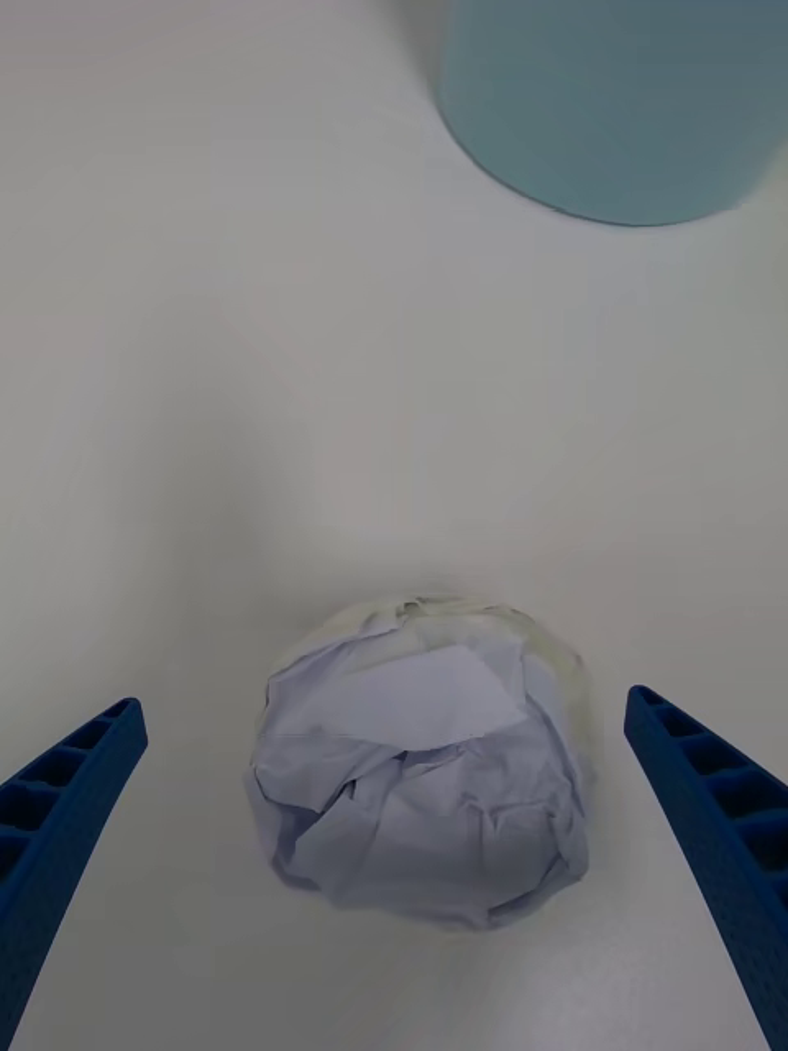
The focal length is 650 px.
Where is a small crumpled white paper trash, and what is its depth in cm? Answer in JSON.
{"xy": [424, 769], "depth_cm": 10.9}
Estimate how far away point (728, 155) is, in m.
0.23
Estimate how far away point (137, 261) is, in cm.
23.9
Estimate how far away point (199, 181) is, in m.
0.26
